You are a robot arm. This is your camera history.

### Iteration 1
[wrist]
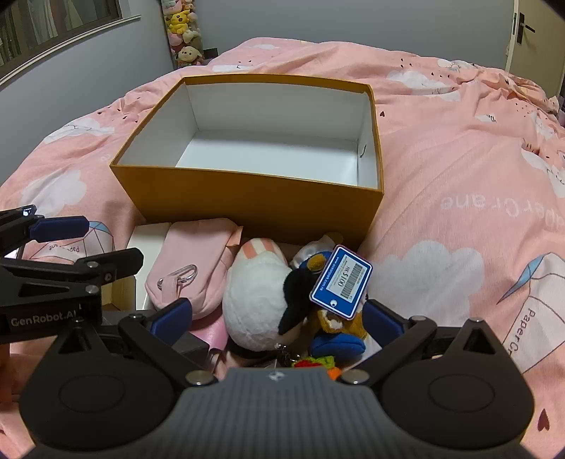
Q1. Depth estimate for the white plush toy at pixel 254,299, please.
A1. 21.8cm

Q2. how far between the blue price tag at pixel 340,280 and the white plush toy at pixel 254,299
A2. 7.3cm

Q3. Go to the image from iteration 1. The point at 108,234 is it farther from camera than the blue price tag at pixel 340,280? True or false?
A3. true

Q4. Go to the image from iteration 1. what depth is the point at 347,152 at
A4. 39.4cm


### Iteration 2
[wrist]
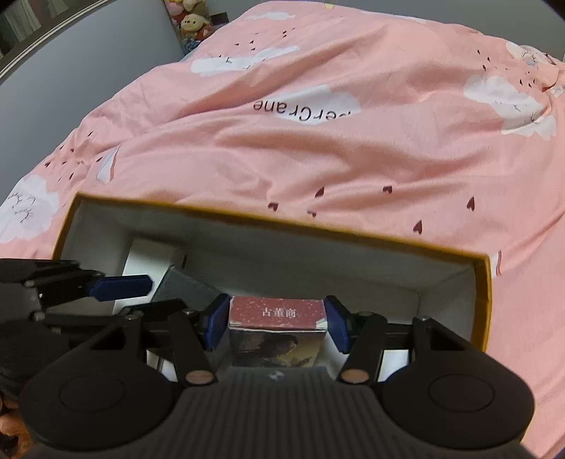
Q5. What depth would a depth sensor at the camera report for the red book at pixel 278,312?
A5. 12.6cm

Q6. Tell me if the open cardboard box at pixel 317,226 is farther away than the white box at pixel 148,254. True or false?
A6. false

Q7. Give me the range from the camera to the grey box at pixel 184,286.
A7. 19.6cm


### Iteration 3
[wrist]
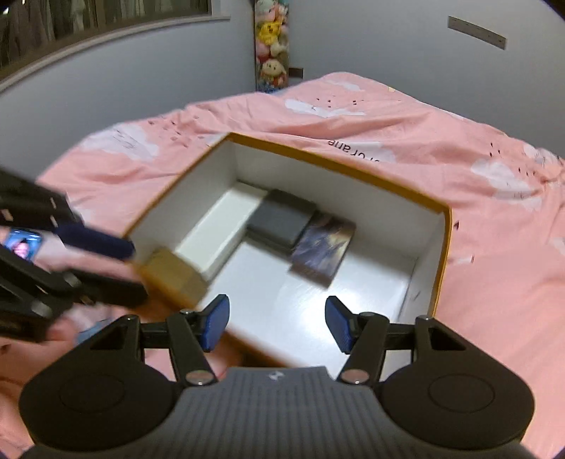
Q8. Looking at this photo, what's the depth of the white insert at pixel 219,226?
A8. 35.2cm

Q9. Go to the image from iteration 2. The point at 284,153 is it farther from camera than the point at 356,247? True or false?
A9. true

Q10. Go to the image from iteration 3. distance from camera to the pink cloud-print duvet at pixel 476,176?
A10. 43.1cm

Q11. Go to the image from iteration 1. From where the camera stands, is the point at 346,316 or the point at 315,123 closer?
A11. the point at 346,316

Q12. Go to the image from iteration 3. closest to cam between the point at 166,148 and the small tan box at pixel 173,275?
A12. the small tan box at pixel 173,275

